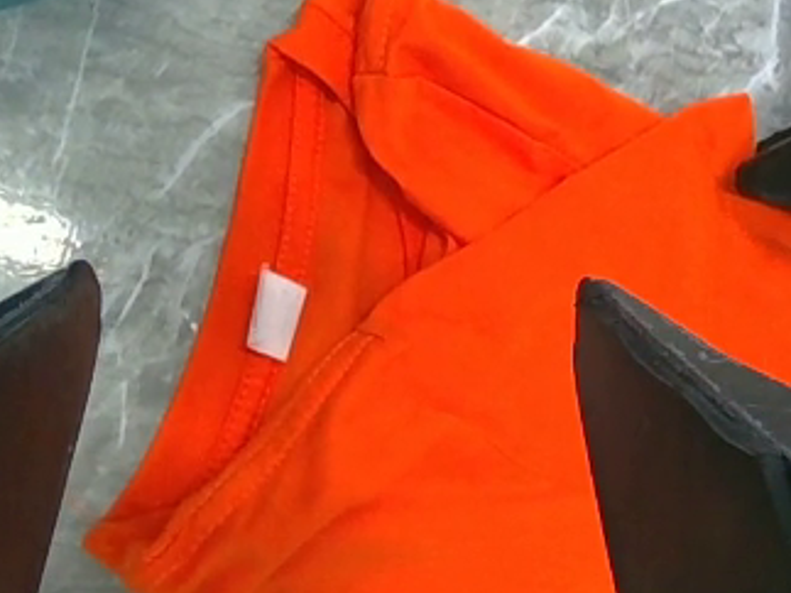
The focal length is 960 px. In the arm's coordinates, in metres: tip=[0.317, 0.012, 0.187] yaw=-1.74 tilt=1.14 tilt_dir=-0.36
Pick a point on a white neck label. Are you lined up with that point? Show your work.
White neck label: pixel (280, 309)
Where the gripper would land, going straight down: (141, 345)
Error right in the image ≈ 0.044 m
Error up in the image ≈ 0.013 m
Image right, in the arm's axes = (cos(yaw), sin(yaw)) = (cos(-1.74), sin(-1.74)) = (-0.168, -0.986)
Image up, in the arm's axes = (-sin(yaw), cos(yaw)) = (0.986, -0.168)
Move = error right · image right + error up · image up = 0.044 · (-0.168, -0.986) + 0.013 · (0.986, -0.168) = (0.005, -0.046) m
New position = tip + move = (0.317, 0.012) + (0.005, -0.046) = (0.322, -0.034) m
Length of the move = √(0.005² + (-0.046)²) = 0.046 m
Lined up (within 0.02 m)? 0.046 ≥ 0.02, so no
